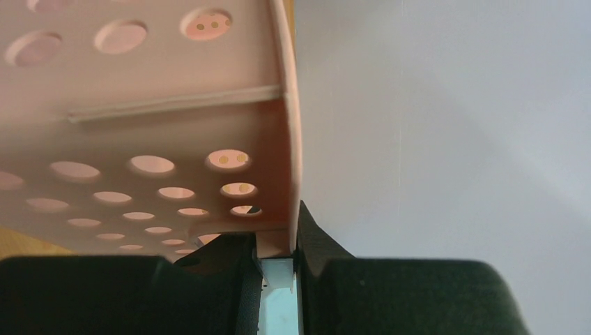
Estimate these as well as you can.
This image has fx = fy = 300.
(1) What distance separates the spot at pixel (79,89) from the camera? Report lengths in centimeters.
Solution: 5.6 cm
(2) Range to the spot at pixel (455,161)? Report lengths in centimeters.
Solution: 59.5 cm
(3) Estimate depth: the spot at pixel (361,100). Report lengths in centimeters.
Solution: 65.5 cm
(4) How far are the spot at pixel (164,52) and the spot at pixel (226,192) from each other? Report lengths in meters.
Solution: 0.040 m
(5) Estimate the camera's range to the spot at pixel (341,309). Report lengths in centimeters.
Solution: 3.1 cm
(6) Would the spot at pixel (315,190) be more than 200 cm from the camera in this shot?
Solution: No
